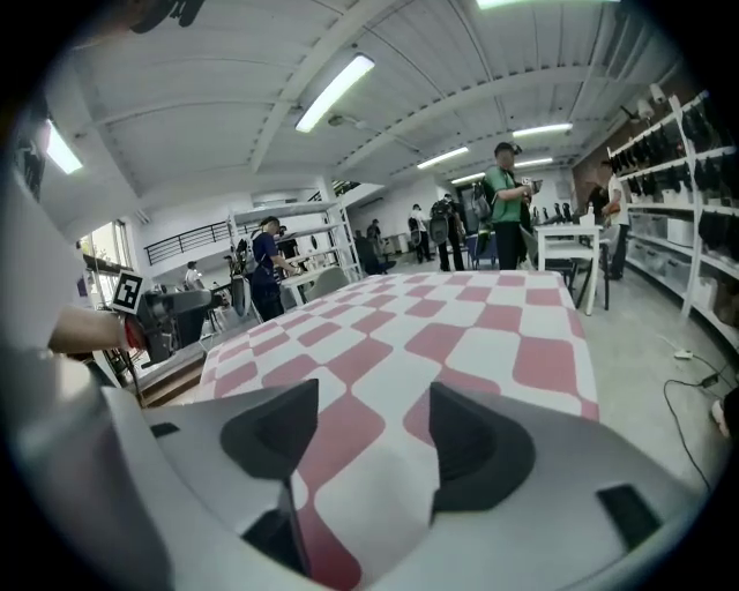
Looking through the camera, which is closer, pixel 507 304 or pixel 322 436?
pixel 322 436

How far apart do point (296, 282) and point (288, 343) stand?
5.114ft

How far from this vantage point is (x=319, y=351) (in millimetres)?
286

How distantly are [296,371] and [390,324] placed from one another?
0.180 meters

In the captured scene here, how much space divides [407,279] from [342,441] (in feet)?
1.741

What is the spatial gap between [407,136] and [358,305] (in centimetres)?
391.5

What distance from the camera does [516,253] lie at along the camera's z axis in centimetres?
150.9

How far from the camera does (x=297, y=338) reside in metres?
0.351

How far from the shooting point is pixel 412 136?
269.6 cm

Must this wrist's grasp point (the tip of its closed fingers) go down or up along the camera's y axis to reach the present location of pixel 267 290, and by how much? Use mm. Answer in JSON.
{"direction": "up", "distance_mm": 111}

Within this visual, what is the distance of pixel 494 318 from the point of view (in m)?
0.249

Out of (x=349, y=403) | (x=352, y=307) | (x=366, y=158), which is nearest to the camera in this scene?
(x=349, y=403)

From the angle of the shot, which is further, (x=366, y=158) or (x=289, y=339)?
(x=366, y=158)

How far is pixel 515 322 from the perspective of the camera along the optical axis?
0.219m

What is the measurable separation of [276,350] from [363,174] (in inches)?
196.11

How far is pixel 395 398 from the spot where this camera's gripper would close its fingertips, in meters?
0.083

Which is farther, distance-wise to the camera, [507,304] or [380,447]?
[507,304]

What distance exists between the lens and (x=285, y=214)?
8.849 feet

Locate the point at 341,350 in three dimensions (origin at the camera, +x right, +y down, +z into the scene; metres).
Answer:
(-0.053, 0.090, 0.274)

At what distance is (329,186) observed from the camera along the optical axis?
3.370m

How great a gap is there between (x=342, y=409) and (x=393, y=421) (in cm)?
5.7

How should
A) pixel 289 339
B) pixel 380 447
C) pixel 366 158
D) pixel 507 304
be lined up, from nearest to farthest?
pixel 380 447 < pixel 507 304 < pixel 289 339 < pixel 366 158

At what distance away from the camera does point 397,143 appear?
9.486ft

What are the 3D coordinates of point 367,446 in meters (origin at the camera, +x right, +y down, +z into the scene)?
(-0.005, 0.128, 0.119)

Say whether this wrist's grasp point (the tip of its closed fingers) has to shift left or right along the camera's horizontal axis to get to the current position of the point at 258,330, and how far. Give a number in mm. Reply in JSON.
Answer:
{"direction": "left", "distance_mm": 336}

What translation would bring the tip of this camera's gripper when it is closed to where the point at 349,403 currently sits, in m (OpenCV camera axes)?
(-0.019, 0.064, 0.062)

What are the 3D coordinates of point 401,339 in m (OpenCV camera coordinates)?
(0.044, 0.070, 0.265)
